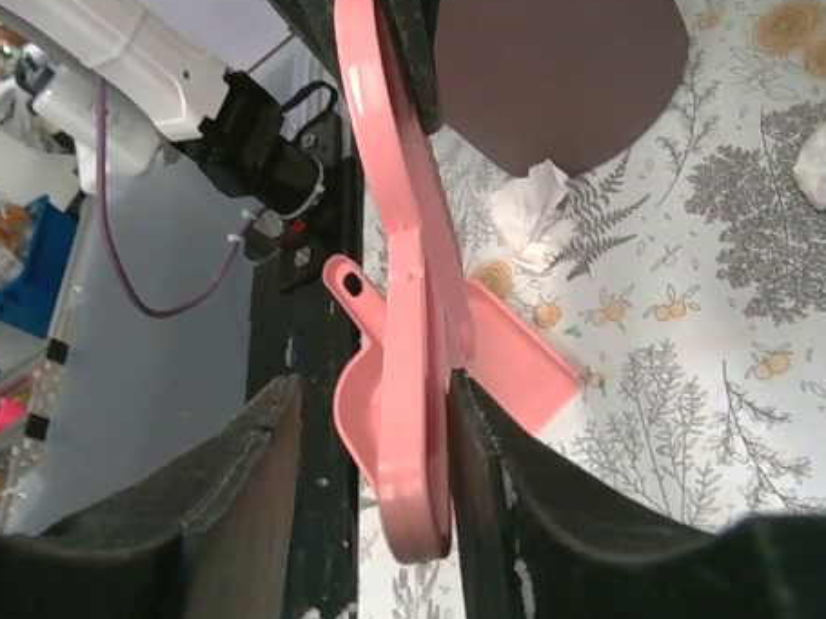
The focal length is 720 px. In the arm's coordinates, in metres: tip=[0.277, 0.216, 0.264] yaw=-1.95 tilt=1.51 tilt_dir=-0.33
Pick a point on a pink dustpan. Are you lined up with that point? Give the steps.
Pink dustpan: pixel (383, 429)
Where the gripper would land if lowered straight down: (745, 603)
Gap right in the picture ≈ 0.016 m, ignoring height (the point only appears left of the landing spot because of the viewpoint)
Gap up in the picture ≈ -0.018 m, ignoring height (the point only appears above the landing spot because of the viewpoint)
Picture right, in the arm's axes = (cos(yaw), sin(yaw)) = (cos(-1.95), sin(-1.95)) = (-0.370, -0.929)
Picture up, in the arm's axes = (-sin(yaw), cos(yaw)) = (0.929, -0.370)
Move = gap right × picture right + gap up × picture up = 0.016 × (-0.370, -0.929) + (-0.018) × (0.929, -0.370) = (-0.023, -0.008) m
Target = tip + move = (0.277, 0.216) + (-0.023, -0.008) = (0.254, 0.208) m
Distance to move = √((-0.023)² + (-0.008)²) = 0.024 m
Lined up (within 0.02 m)? 0.024 ≥ 0.02, so no
